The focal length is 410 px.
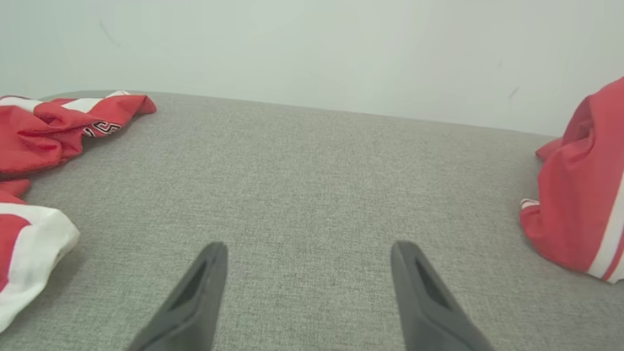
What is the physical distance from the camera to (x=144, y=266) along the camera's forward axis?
8.39 inches

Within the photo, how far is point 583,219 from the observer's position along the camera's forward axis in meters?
0.23

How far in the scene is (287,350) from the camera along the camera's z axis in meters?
0.18

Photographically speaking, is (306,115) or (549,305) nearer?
(549,305)

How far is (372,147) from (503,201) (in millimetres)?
114

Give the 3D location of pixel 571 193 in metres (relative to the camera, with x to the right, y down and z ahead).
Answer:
(0.154, 0.011, 0.245)

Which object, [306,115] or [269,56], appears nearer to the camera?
[306,115]

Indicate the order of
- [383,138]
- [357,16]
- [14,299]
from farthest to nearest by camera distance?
1. [357,16]
2. [383,138]
3. [14,299]

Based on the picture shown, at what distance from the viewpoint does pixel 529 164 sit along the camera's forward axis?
0.36 m

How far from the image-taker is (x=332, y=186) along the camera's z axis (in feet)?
0.95

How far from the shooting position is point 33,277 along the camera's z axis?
17.5 centimetres

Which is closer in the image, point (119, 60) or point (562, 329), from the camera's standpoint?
point (562, 329)

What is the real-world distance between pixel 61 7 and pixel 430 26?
50.3cm

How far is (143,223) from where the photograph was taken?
0.800 feet

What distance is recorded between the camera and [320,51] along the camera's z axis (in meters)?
0.61

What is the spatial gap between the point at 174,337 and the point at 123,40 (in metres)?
0.62

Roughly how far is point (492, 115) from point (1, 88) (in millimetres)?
748

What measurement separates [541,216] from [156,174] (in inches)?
10.08

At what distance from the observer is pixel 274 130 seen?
1.235ft

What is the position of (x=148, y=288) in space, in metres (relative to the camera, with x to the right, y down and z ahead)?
(-0.083, 0.057, 0.200)

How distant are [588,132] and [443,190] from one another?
9.4 cm

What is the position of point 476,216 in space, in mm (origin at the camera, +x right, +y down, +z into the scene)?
(109, 28, 273)

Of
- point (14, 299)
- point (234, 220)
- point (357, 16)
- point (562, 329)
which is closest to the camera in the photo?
point (14, 299)
